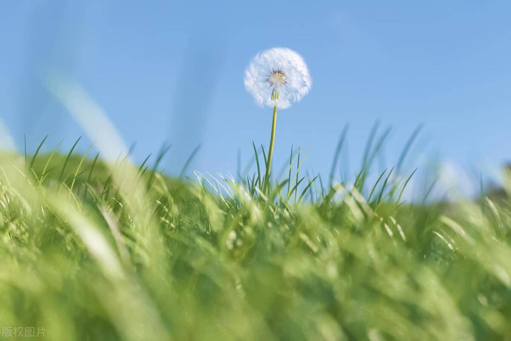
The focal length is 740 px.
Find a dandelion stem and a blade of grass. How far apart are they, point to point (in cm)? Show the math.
Dandelion stem: at (271, 143), depth ~ 55.5 cm
Blade of grass: at (67, 161), depth ~ 46.4 cm
Gap across the image ~ 13.1 cm
Depth gap = 55.5 - 46.4 = 9.1 cm
Total distance = sqrt(gap across the image**2 + depth gap**2) = sqrt(13.1**2 + 9.1**2) = 16.0 cm
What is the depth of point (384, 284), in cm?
33.3
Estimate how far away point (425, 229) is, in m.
0.41
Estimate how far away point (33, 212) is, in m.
0.43
